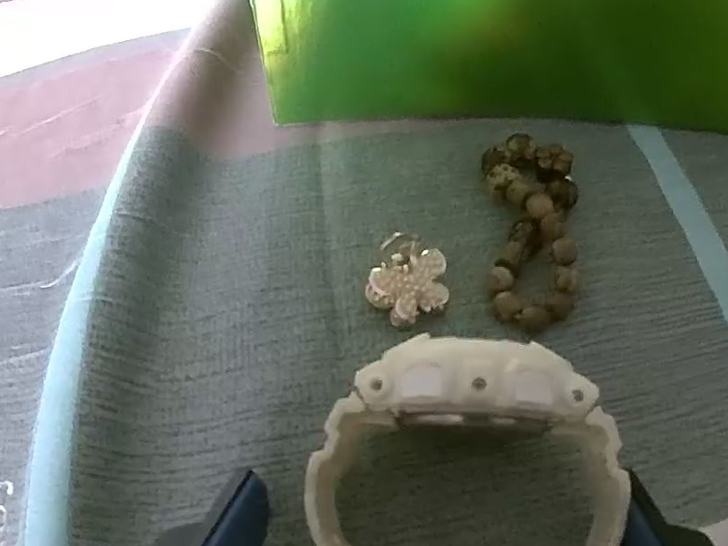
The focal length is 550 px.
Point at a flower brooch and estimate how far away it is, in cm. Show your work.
Pixel: (407, 291)
Opposite edges: (391, 323), (426, 247)
Apparent size = √((426 - 391)² + (323 - 247)²) = 84 px
Physical size ≈ 2.2 cm
Distance from the camera = focal length · physical size / apparent size = 550 · 2.2 / 84 = 14.4 cm
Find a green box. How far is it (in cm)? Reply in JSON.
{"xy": [566, 23], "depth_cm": 16.1}
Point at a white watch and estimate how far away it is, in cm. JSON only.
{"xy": [463, 470], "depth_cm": 13.0}
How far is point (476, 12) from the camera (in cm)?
15.7
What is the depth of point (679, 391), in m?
0.144
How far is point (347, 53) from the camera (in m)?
0.167
